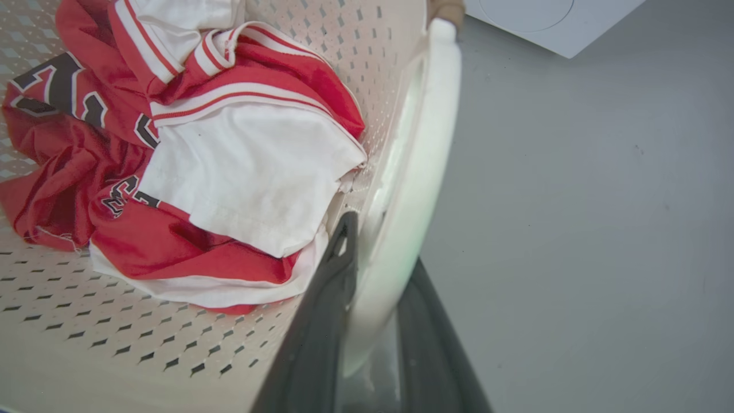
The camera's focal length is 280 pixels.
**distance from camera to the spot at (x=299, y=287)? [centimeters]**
approximately 20.5cm

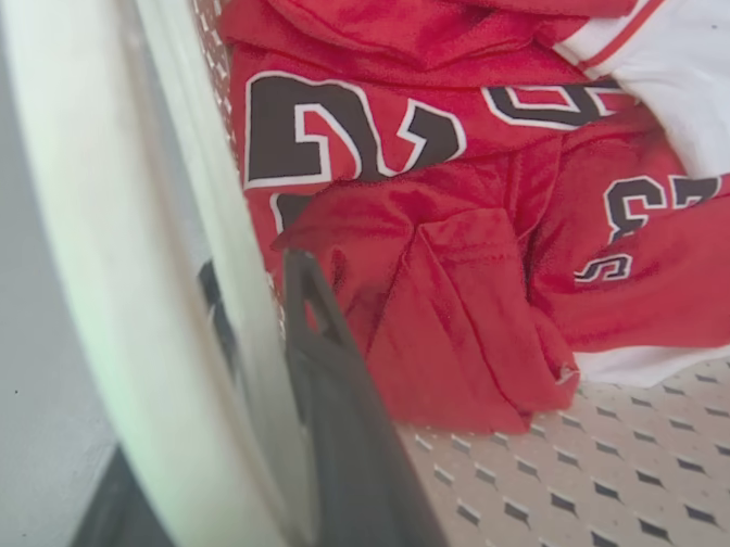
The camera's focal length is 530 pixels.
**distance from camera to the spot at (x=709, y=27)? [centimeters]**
approximately 22.5cm

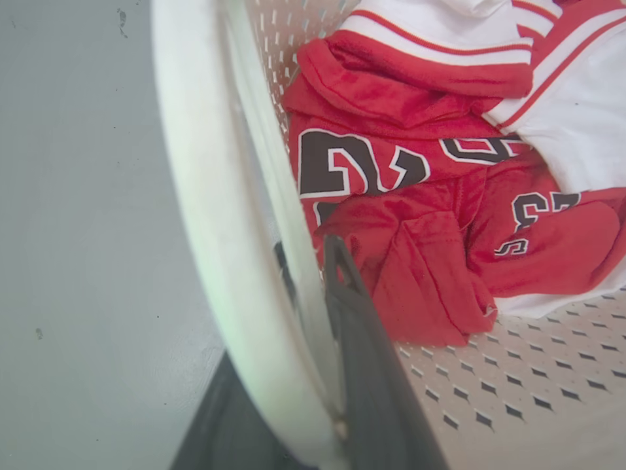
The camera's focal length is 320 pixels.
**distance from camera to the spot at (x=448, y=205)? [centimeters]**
approximately 22.7cm

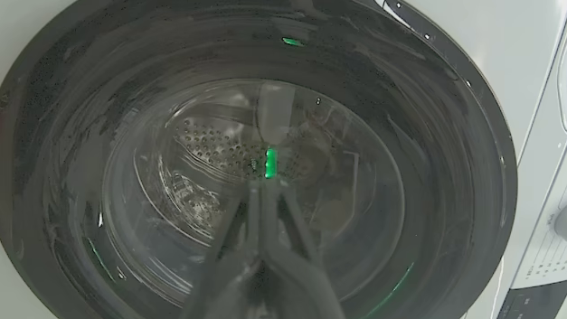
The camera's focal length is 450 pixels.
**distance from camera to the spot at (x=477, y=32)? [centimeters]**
approximately 35.9cm

